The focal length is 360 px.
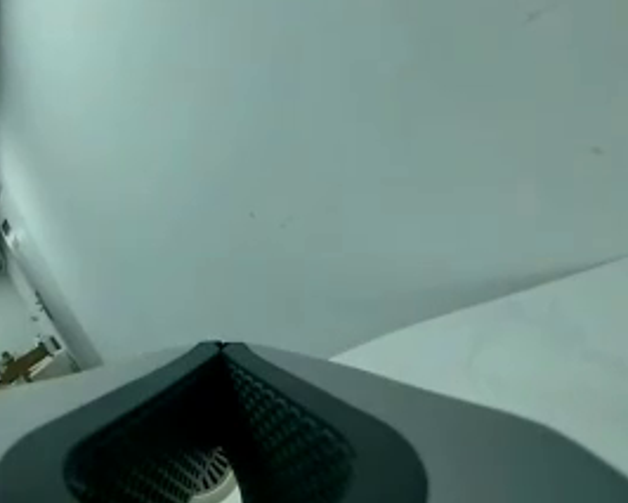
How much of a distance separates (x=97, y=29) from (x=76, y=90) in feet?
0.869

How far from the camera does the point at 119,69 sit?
61.2 centimetres

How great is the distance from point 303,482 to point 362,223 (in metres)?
0.429

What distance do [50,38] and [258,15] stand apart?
797mm

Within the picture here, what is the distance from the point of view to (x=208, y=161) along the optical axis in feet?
1.991

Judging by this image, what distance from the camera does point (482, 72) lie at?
0.316 meters

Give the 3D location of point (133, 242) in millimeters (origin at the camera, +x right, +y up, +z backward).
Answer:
(-543, 15, -996)

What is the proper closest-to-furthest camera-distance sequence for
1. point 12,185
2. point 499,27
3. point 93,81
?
point 499,27 < point 93,81 < point 12,185

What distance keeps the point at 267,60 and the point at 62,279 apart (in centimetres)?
240.4

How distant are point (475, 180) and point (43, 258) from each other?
2814mm

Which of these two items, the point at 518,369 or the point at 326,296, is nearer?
the point at 518,369

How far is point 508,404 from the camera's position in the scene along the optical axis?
0.296 meters

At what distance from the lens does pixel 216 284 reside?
2.690 feet

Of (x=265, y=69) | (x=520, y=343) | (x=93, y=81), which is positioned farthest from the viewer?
(x=93, y=81)

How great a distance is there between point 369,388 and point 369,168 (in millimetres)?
383

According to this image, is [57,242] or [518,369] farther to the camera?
[57,242]

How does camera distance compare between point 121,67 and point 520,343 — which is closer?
point 520,343

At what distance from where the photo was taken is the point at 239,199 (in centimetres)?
61.2

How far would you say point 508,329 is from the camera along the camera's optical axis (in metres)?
0.368

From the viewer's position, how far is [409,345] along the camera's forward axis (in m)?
0.438

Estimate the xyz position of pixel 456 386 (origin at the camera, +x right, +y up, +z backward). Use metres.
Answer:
(0.140, -0.131, -0.348)

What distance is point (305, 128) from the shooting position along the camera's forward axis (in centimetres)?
46.0

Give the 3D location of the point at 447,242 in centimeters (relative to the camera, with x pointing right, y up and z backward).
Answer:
(16.3, 0.9, -44.1)
